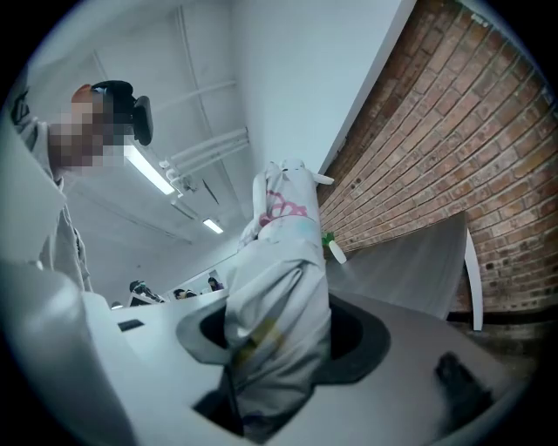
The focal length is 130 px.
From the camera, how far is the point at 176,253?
4.551 meters

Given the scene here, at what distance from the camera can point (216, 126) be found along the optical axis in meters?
1.632

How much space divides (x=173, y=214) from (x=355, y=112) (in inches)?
164.55

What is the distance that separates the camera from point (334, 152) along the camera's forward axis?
2.500 feet

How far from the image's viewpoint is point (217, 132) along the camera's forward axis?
5.693 ft

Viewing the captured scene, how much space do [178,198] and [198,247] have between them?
3.496 m

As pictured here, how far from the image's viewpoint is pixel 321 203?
129.1 centimetres

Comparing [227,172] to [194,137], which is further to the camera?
[227,172]

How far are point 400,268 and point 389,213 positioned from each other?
403 millimetres

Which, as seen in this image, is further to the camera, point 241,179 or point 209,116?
point 241,179

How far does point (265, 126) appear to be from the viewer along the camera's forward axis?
1193 mm

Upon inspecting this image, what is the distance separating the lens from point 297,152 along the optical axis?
978 millimetres

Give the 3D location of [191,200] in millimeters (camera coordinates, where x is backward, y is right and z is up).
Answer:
(-2278, -1767, 432)

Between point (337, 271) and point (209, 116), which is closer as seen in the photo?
point (337, 271)

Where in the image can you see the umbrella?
[280, 296]

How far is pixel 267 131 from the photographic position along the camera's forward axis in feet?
3.984

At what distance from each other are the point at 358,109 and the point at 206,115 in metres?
1.935

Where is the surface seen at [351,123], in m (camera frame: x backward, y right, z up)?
(-0.551, 0.370, 0.527)
